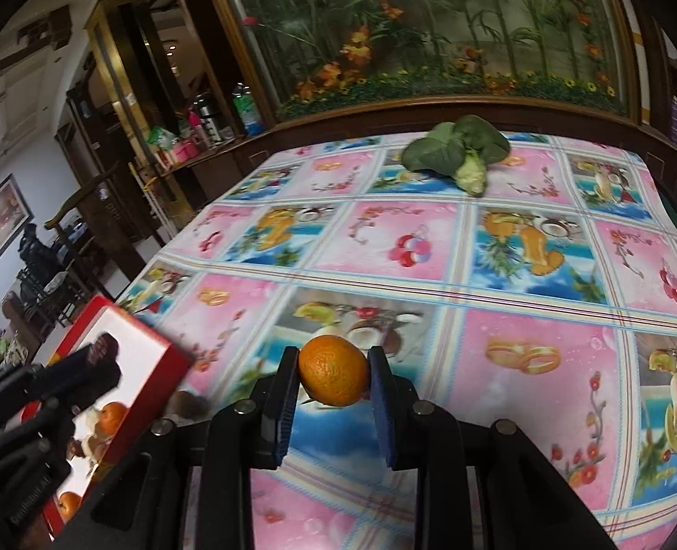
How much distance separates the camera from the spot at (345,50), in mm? Roughly 902 millimeters from the viewpoint.
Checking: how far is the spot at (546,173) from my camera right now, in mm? 277 millimeters.
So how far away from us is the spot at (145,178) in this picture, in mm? That's 1766 millimeters.
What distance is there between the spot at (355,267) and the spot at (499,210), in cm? They're about 16.7 centimeters apart.
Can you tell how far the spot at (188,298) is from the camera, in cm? The camera is 29.2 centimeters from the spot at (188,298).
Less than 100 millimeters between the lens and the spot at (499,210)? No
